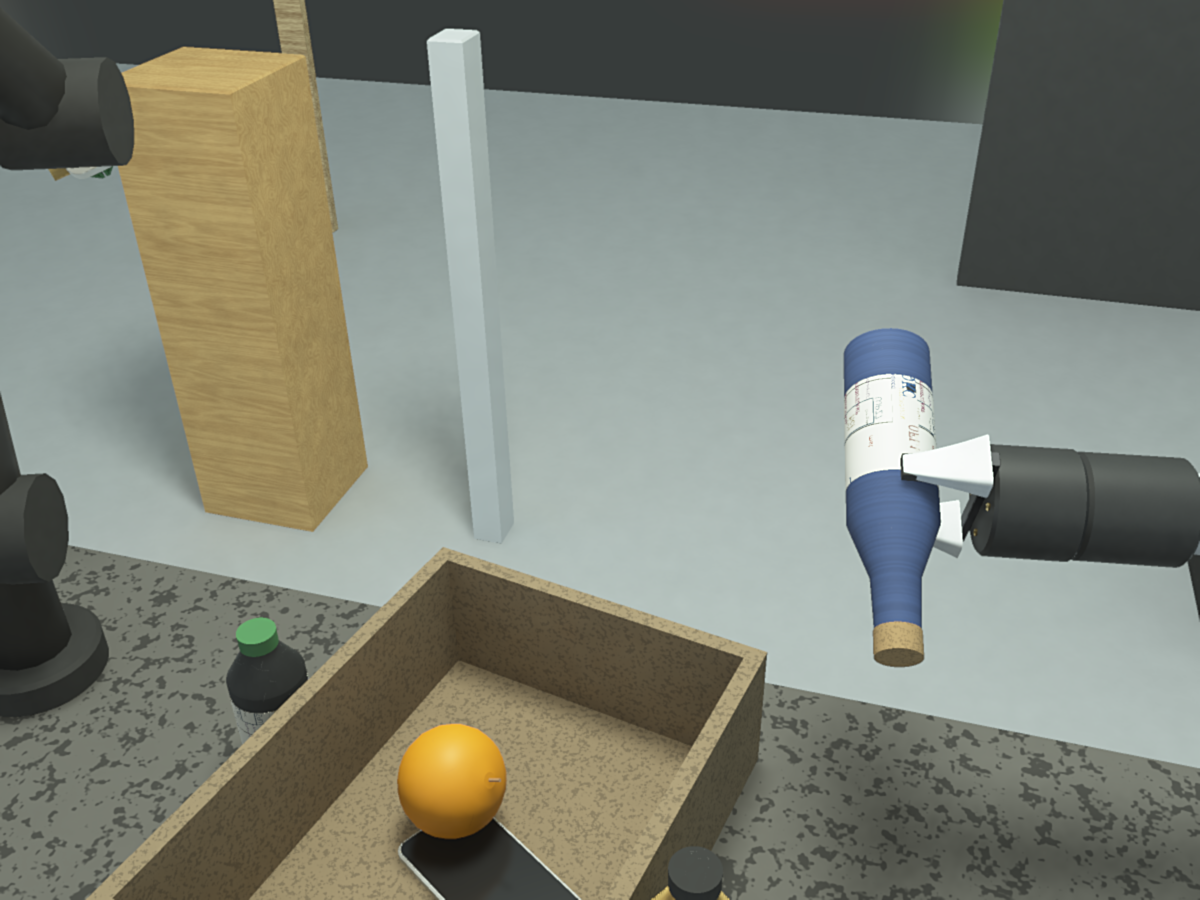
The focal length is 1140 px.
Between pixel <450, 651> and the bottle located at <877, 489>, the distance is 46.1 cm.
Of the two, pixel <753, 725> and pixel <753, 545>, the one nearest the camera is pixel <753, 725>.
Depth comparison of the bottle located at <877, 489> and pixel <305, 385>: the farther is pixel <305, 385>.
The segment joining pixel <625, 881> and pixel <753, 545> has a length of 174.7 cm.
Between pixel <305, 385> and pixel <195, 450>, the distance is 31.0 cm.
